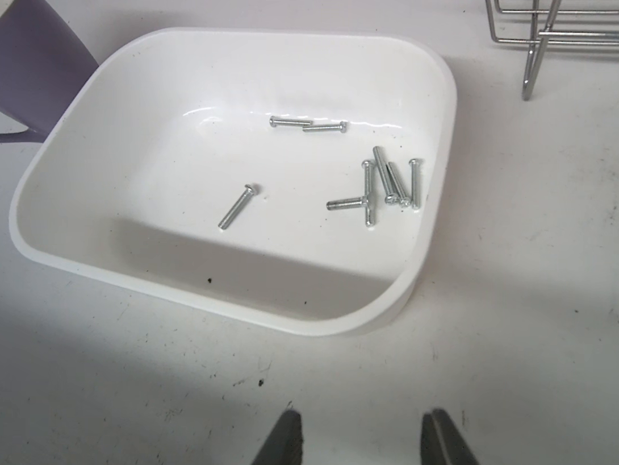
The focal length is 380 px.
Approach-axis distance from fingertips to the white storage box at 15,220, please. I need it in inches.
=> The axial distance from the jaws to the white storage box at 15,220 is 4.9 inches.
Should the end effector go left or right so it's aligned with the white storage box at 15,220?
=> From the hand's current position, the white storage box at 15,220 is to the left.
